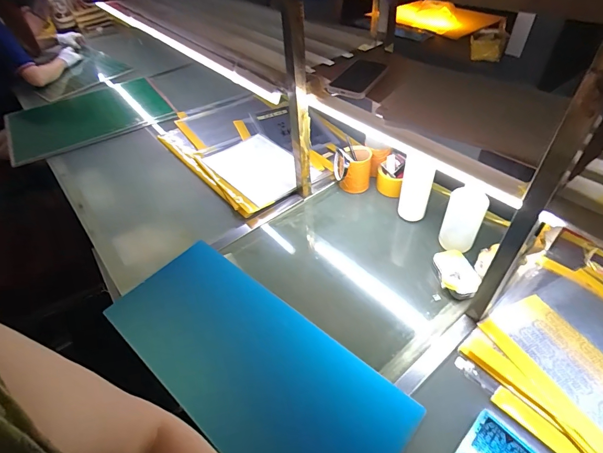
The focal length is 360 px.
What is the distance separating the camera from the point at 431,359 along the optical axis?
63.7cm

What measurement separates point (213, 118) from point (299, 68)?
54.6 cm

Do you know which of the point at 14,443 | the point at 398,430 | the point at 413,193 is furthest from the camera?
the point at 413,193

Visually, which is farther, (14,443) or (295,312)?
(295,312)

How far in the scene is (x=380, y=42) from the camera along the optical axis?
851mm

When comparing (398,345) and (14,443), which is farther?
(398,345)

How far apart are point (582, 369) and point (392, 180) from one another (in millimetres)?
535

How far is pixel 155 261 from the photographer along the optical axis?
84.3cm

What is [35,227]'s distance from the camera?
1729 millimetres

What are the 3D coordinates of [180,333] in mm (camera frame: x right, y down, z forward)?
(-250, 220, 738)

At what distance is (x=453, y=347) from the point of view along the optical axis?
652mm

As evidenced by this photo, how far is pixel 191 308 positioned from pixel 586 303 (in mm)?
794

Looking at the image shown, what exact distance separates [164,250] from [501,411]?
752 millimetres

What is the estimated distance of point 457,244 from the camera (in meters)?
0.786

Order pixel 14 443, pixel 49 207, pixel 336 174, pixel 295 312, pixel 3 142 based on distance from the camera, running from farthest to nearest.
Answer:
pixel 49 207 > pixel 3 142 > pixel 336 174 > pixel 295 312 > pixel 14 443

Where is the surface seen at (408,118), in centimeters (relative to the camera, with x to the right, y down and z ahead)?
(20.3, -20.5, 67.7)

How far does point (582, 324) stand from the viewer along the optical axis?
672 mm

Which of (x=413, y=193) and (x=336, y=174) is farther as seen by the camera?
(x=336, y=174)

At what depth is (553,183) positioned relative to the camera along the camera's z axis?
1.494 ft

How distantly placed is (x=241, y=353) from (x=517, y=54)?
1.446m

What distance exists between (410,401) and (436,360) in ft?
0.294

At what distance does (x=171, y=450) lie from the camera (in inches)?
14.79

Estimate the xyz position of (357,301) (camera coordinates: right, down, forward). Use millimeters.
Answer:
(122, 163, 775)
